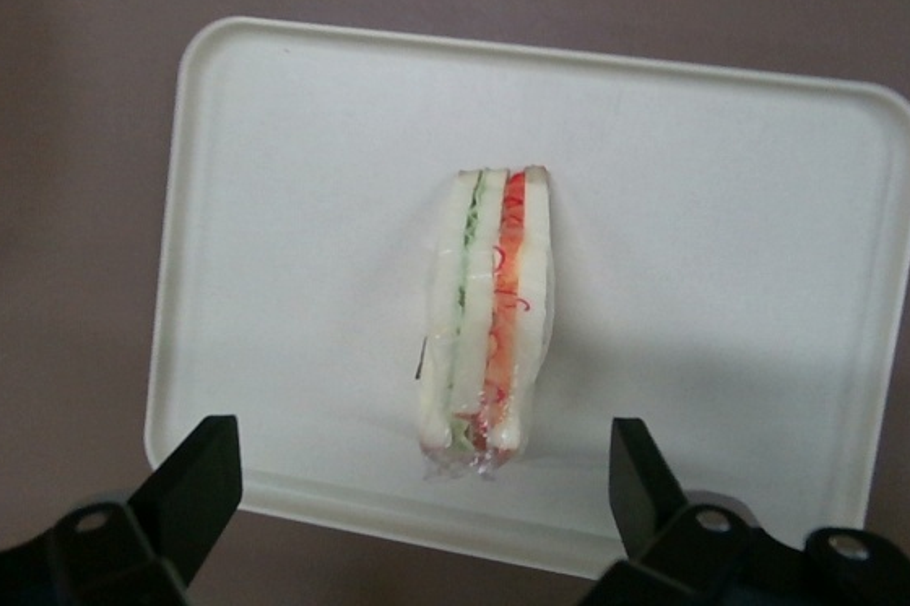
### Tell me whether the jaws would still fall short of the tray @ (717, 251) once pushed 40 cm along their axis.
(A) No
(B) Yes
(A)

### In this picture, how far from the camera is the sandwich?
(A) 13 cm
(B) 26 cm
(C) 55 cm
(B)

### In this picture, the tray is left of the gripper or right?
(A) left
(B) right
(B)

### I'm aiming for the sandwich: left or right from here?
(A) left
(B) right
(B)

